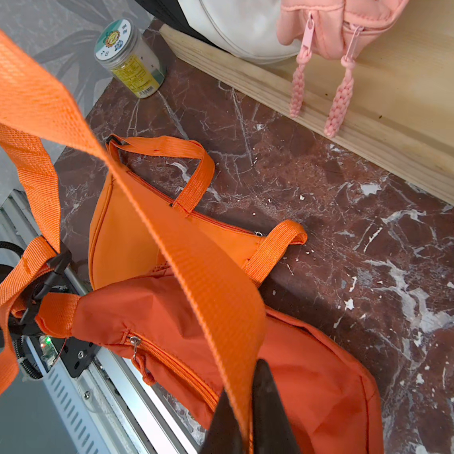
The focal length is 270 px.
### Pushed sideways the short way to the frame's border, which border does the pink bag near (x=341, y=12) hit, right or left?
right

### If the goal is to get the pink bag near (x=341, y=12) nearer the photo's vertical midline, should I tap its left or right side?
right

